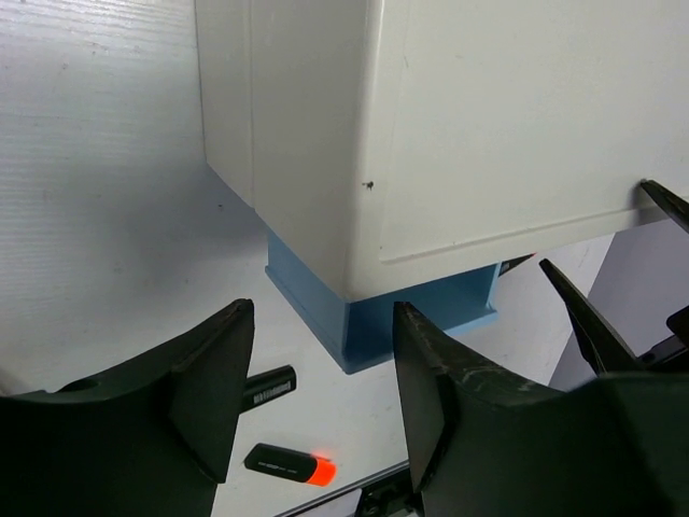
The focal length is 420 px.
distance from camera to the surface at (517, 60): 119 millimetres
the surface at (364, 262)-the surface at (71, 175) closer to camera: The surface at (364, 262)
distance from camera to the surface at (33, 78): 191 millimetres
depth order the surface at (635, 346) vs the surface at (249, 313) - farther: The surface at (635, 346)
dist the surface at (71, 175) to the surface at (517, 60): 211 millimetres
the surface at (249, 313) distance from the surface at (33, 78): 155 millimetres
